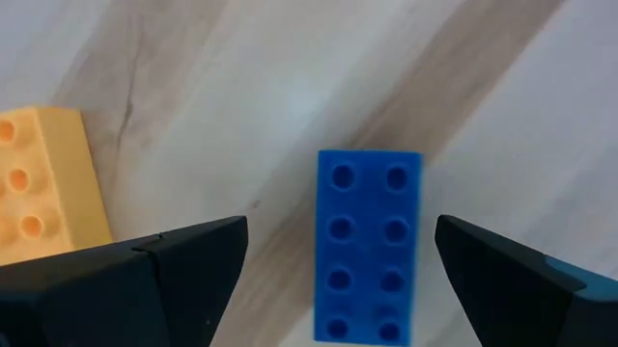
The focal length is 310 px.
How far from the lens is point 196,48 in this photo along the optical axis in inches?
4.99

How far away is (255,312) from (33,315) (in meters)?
0.109

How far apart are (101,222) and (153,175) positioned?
1.14 inches

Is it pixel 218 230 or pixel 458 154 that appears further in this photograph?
pixel 458 154

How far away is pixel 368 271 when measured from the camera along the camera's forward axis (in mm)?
102

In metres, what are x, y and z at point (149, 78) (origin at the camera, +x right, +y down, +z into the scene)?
(-0.068, -0.041, 0.130)

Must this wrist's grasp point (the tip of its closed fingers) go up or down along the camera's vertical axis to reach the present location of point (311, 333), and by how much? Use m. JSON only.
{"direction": "down", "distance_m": 0.049}

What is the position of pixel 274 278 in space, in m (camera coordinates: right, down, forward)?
(-0.016, 0.044, 0.133)

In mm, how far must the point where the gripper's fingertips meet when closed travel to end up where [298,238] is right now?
27

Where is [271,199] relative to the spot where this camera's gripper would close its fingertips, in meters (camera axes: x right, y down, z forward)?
(-0.027, -0.010, 0.021)

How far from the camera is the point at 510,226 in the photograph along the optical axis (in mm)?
123

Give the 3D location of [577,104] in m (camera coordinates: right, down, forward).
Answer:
(0.100, -0.027, 0.116)

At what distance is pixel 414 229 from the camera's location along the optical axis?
0.099m

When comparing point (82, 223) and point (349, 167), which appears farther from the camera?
point (82, 223)

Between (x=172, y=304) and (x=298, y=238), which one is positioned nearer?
(x=172, y=304)

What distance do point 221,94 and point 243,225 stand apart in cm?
5.6

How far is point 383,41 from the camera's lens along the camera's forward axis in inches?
4.72

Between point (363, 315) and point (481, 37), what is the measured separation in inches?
4.33

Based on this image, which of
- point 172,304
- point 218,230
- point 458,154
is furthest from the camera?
point 458,154

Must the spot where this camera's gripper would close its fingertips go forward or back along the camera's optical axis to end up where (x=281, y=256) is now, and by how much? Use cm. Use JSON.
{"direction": "forward", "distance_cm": 2.3}

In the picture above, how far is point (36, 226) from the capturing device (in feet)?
0.385

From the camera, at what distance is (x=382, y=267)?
10.1cm

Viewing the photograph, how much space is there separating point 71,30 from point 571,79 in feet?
0.658

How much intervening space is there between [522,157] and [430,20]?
2.50 inches

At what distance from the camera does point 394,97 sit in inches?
4.79

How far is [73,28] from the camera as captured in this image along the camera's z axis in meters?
0.131

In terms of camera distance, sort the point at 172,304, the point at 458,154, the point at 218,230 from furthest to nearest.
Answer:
the point at 458,154
the point at 218,230
the point at 172,304
